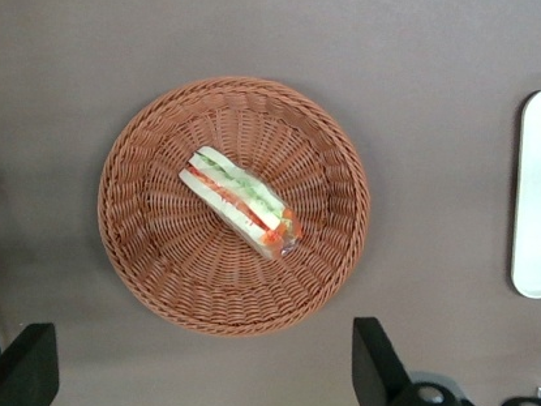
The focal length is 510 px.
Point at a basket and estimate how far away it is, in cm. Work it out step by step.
Location: (172, 252)
Edges: (140, 112), (326, 299)
Apparent span = √((326 - 140)² + (299 - 112)²) = 264 px
Physical span ≈ 29.2 cm
Depth = focal length · physical span / apparent span = 510 · 29.2 / 264 = 56.4 cm
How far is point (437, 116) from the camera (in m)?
0.597
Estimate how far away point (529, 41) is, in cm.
58.3
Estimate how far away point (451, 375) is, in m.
0.670
